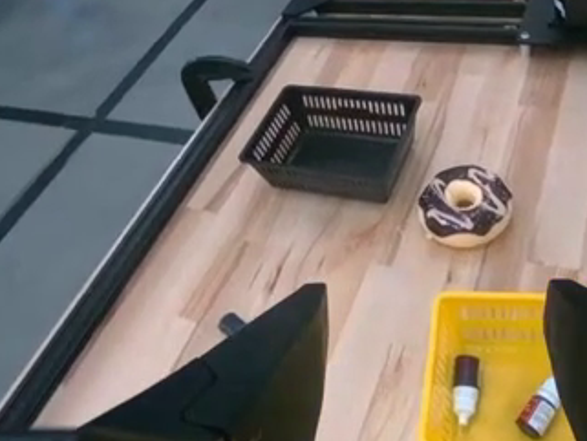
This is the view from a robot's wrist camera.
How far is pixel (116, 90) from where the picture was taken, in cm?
Around 259.0 cm.

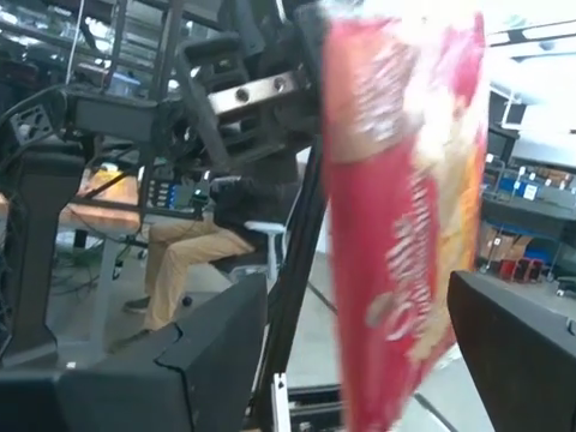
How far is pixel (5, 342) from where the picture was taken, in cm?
Around 47.7 cm.

